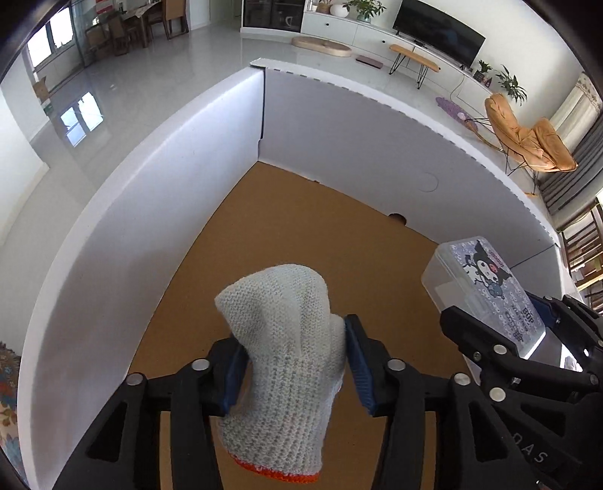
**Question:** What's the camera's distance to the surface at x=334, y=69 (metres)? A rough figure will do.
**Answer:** It's roughly 1.43 metres from the lens.

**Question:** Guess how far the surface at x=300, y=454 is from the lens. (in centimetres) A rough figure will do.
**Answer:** Estimated at 6 centimetres.

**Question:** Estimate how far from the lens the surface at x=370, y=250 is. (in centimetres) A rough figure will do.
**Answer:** It's about 18 centimetres away.

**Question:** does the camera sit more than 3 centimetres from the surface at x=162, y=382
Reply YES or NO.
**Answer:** YES.

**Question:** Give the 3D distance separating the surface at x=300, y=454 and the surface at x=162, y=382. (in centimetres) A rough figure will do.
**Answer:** Best guess: 6 centimetres.

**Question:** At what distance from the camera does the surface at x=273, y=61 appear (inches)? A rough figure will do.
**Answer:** Approximately 5 inches.

